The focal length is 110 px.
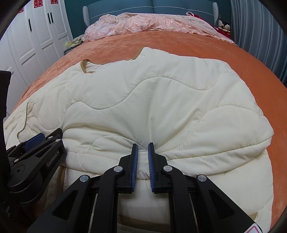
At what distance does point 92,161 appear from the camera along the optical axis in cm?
9.8

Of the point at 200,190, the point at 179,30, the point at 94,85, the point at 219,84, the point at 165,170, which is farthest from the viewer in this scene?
the point at 179,30

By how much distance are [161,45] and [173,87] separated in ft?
1.267

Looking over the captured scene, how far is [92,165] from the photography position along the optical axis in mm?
95

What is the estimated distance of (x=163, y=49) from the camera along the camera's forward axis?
1.143 feet

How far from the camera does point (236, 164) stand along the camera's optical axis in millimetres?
74

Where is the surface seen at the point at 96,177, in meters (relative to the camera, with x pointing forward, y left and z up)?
(0.071, 0.036, -0.043)

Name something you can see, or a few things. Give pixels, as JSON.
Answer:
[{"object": "pink lacy cover", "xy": [147, 22]}]

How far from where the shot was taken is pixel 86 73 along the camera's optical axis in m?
0.221

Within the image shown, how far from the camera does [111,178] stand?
0.215 ft

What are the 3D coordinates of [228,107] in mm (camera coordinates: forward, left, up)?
(100, -95, 16)

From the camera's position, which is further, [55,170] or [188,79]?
[188,79]

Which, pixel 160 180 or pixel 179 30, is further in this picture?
pixel 179 30

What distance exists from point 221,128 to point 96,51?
2.021ft

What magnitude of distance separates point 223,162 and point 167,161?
0.177 ft

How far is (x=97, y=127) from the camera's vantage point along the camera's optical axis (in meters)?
0.124

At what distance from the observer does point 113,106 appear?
12.8 cm

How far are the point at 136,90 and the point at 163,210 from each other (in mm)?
126
